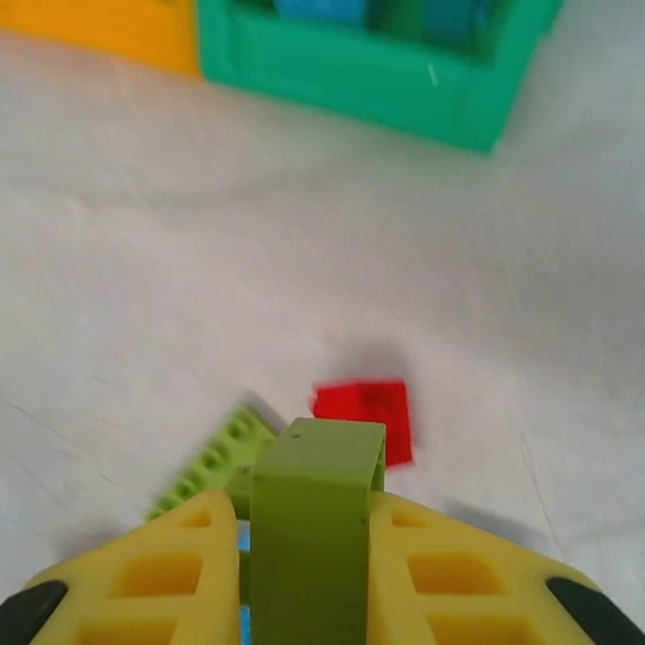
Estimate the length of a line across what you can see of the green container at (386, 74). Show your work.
True size ~ 12.0 cm
Opposite edges: (206, 75), (523, 75)
Size in pixels = 523 - 206 = 317 px
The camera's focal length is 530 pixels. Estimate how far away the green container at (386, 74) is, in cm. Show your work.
Depth = focal length * true size / size in pixels = 530 * 12.0 / 317 = 20.1 cm
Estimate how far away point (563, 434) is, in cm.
19.3
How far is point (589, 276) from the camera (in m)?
0.199
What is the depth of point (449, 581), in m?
0.069
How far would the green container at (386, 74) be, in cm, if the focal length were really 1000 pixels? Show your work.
Depth = focal length * true size / size in pixels = 1000 * 12.0 / 317 = 37.9 cm
